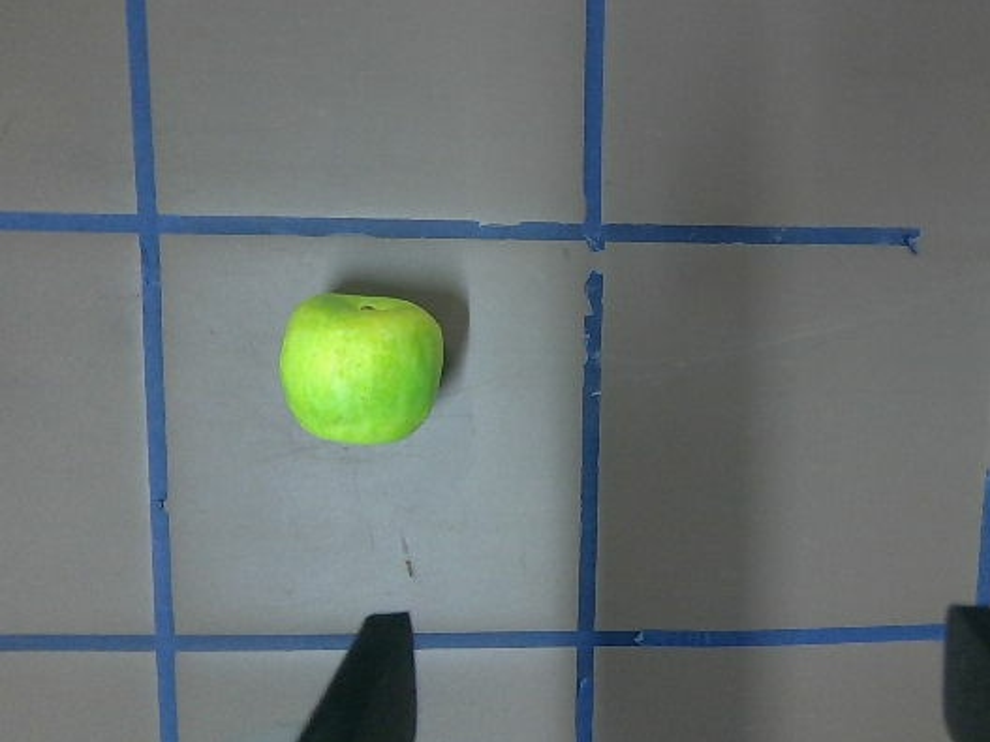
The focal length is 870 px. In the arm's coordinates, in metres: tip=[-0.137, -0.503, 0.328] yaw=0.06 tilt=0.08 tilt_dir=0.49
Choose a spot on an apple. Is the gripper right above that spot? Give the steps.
Apple: pixel (361, 357)
Where the gripper would land: (590, 370)
Gap right in the image ≈ -0.111 m
Gap up in the image ≈ 0.020 m
Image right, in the arm's axes = (cos(yaw), sin(yaw)) = (cos(0.06), sin(0.06)) = (0.998, 0.060)
Image up, in the arm's axes = (-sin(yaw), cos(yaw)) = (-0.060, 0.998)
Move = gap right * image right + gap up * image up = -0.111 * (0.998, 0.060) + 0.020 * (-0.060, 0.998) = (-0.112, 0.013) m
New position = tip + move = (-0.137, -0.503) + (-0.112, 0.013) = (-0.249, -0.490) m
Length of the move = sqrt((-0.112)^2 + 0.013^2) = 0.113 m
Lined up (within 0.02 m)? 0.113 >= 0.02, so no
